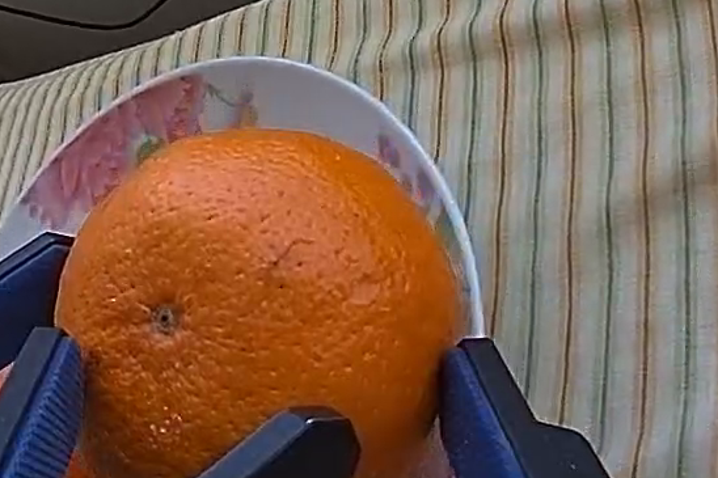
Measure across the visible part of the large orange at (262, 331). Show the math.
True span ≈ 6.0 cm
Edge pixels: (58, 297), (439, 362)
Span in the image = sqrt((439 - 58)^2 + (362 - 297)^2) = 387 px
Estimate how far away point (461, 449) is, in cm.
10.5
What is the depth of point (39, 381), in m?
0.102
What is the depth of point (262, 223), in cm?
11.7
